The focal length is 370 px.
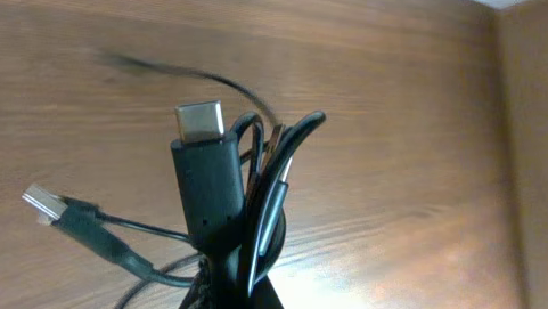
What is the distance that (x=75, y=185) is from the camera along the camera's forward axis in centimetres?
29.5

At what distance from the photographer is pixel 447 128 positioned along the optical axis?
0.726 m

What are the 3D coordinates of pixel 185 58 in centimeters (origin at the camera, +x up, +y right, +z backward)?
(9.8, -9.1, -37.2)

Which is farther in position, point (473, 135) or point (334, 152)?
point (473, 135)

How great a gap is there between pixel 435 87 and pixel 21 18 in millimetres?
660

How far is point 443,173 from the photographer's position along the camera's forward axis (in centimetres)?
70.3

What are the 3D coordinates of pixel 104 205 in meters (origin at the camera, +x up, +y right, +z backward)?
(-0.045, -0.147, -0.308)

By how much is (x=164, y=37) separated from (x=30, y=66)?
0.416 feet

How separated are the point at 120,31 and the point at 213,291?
1.045ft

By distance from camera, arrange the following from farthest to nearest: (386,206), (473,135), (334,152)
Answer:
(473,135) > (386,206) > (334,152)

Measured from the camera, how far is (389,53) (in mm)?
617

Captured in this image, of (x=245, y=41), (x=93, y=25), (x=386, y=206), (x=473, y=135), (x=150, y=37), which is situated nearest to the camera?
(x=93, y=25)

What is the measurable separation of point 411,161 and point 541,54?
1.609 feet

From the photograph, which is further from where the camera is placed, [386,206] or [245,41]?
[386,206]

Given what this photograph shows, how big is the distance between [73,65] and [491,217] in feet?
2.770

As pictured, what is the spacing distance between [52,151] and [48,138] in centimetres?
1.1

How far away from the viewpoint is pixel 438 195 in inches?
26.92

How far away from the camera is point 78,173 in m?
0.297

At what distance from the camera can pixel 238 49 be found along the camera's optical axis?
419mm

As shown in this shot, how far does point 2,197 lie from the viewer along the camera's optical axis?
0.854 ft

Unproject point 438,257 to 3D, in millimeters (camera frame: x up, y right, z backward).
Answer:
(-178, 283, -667)

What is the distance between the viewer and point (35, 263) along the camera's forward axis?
0.889ft

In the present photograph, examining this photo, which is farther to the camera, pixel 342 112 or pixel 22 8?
pixel 342 112
